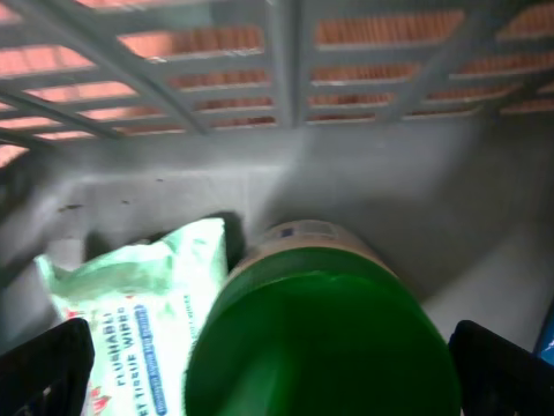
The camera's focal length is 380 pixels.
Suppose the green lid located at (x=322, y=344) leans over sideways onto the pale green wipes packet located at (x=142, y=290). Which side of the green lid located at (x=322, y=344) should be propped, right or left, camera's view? left
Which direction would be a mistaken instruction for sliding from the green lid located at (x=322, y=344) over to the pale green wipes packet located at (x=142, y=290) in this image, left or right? right
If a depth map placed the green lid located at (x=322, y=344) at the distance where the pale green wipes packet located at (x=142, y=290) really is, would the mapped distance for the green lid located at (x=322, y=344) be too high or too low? too high
